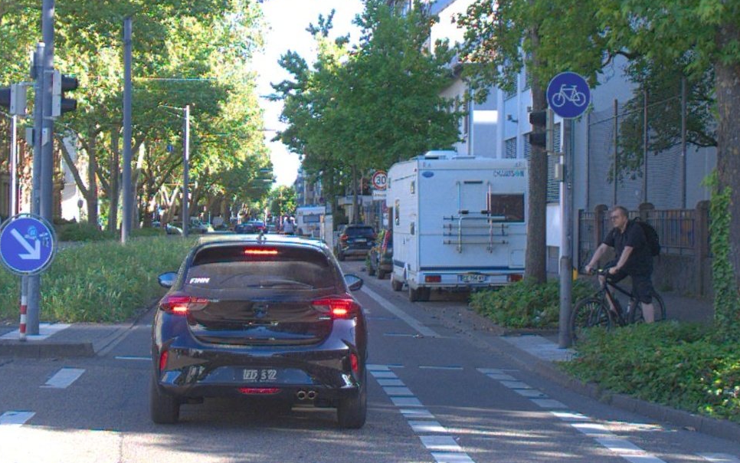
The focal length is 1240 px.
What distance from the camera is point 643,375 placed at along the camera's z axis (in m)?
11.6

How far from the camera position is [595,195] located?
3552 centimetres

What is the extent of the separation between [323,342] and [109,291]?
1122 centimetres

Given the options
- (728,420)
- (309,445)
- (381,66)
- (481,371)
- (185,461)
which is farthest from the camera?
(381,66)

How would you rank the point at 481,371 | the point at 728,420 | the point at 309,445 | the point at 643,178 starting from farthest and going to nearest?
the point at 643,178 → the point at 481,371 → the point at 728,420 → the point at 309,445

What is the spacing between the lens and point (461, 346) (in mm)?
17749

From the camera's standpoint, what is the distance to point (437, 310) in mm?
24648

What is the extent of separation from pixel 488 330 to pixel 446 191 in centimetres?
509

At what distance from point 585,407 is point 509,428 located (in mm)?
1628

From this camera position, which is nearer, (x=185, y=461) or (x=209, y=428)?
(x=185, y=461)

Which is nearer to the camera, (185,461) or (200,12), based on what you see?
(185,461)

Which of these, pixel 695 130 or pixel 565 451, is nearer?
pixel 565 451

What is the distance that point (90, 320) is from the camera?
18.3 meters

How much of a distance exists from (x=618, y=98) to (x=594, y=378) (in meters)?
23.8

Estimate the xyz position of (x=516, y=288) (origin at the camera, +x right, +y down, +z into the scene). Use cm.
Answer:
(252, 94, 2159)

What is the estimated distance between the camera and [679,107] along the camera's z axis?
28686mm

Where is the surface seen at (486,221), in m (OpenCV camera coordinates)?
(2.26, -0.19, 24.20)

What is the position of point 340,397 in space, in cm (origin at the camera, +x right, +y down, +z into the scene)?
(-21, 113, 885)

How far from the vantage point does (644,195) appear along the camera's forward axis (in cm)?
2998

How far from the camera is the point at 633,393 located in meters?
11.8

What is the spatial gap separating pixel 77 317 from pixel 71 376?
5.84 metres

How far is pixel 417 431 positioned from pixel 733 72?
4.88 metres

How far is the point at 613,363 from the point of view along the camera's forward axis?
12527 millimetres
